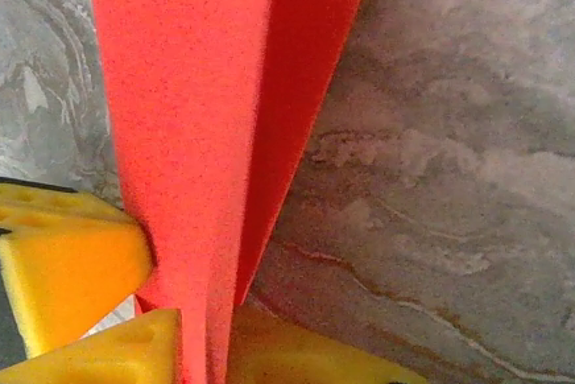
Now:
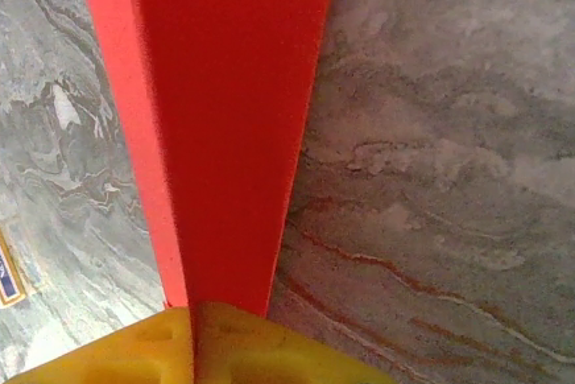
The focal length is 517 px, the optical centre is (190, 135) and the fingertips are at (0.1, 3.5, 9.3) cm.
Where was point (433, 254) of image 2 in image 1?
[394, 255]
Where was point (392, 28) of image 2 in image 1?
[366, 7]
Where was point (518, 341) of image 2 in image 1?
[478, 353]
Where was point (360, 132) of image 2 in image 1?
[327, 120]
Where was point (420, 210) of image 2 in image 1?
[383, 207]
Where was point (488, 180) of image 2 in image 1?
[456, 175]
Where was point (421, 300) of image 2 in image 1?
[379, 305]
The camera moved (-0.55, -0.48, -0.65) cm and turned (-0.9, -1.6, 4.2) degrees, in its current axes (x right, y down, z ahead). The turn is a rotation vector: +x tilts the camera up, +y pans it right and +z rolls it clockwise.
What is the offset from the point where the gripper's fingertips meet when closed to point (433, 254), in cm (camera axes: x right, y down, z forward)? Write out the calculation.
In image 1: (394, 255)
Lens distortion: small
Without the rotation = (394, 255) rotated by (0.9, 1.6, -4.2) degrees = (418, 232)
Shift in y = 232 - 254 = -22 px
Pixels from centre = 232 - 135 = 97 px
Depth = (focal length * move down - pixels from centre * move ahead) / shift = (517 * (-0.48) - 97 * (-0.65)) / (-22) = (-248.16 - (-63.05)) / (-22) = -185.11 / (-22) = 8.4 cm
Right of the camera = (x - centre x) * depth / focal length = (433 - 190) * 8.4 / 517 = 3.9 cm
Down from the camera = (y - centre y) * depth / focal length = (254 - 135) * 8.4 / 517 = 1.9 cm
From the fingertips = (right, down, depth) - fingertips = (3.9, 1.9, 8.4) - (0.1, 3.5, 9.3) = (3.8, -1.6, -0.9) cm
Between the fingers? maybe
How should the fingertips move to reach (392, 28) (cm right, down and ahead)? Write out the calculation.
In image 1: (366, 7)
Lens distortion: small
Without the rotation = (366, 7) rotated by (0.9, 1.6, -4.2) degrees = (373, -16)
Shift in y = -16 - 28 = -44 px
Pixels from centre = -16 - 135 = -151 px
Depth = (focal length * move down - pixels from centre * move ahead) / shift = (517 * (-0.48) - (-151) * (-0.65)) / (-44) = (-248.16 - 98.15) / (-44) = -346.31 / (-44) = 7.9 cm
Right of the camera = (x - centre x) * depth / focal length = (392 - 190) * 7.9 / 517 = 3.1 cm
Down from the camera = (y - centre y) * depth / focal length = (28 - 135) * 7.9 / 517 = -1.6 cm
From the fingertips = (right, down, depth) - fingertips = (3.1, -1.6, 7.9) - (0.1, 3.5, 9.3) = (3.0, -5.1, -1.4) cm
Between the fingers? no
